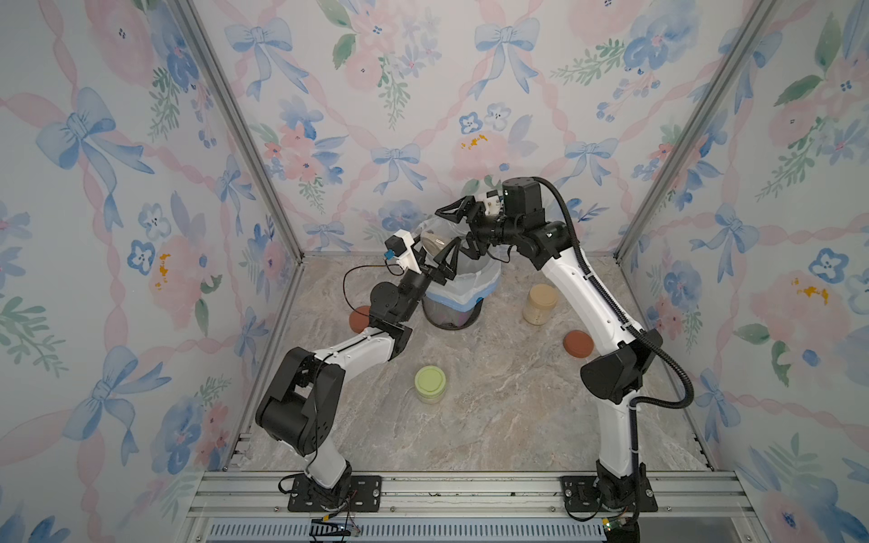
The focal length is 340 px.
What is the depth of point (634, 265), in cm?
120.4
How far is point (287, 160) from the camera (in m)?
0.986
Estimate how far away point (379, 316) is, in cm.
62.2
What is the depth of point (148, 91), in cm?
62.7
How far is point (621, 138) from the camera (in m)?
0.940
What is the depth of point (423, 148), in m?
0.967
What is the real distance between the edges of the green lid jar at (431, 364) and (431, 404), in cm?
10.1
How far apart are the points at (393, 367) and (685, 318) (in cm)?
83.4
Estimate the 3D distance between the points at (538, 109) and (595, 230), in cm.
50.1
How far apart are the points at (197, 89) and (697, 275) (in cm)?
131.1
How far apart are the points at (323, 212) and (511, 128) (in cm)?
64.8
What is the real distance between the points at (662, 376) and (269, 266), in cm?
123.3
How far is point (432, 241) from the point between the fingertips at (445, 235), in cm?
4.8
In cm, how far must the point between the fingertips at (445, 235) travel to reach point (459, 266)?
8.1
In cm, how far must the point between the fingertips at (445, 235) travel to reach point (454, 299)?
18.1
